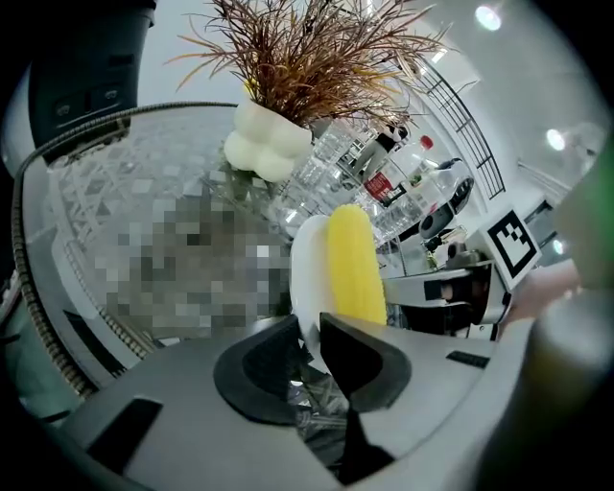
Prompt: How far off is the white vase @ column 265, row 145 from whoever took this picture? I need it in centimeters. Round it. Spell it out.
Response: Fourteen centimetres.

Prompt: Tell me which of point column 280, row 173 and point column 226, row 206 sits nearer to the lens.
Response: Point column 226, row 206.

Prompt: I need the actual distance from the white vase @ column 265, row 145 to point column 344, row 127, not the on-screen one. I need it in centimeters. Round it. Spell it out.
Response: Twenty-three centimetres.

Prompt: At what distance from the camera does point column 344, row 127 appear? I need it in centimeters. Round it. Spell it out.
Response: Twenty-six centimetres.

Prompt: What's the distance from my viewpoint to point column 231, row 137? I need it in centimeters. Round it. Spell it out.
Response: Thirteen centimetres.

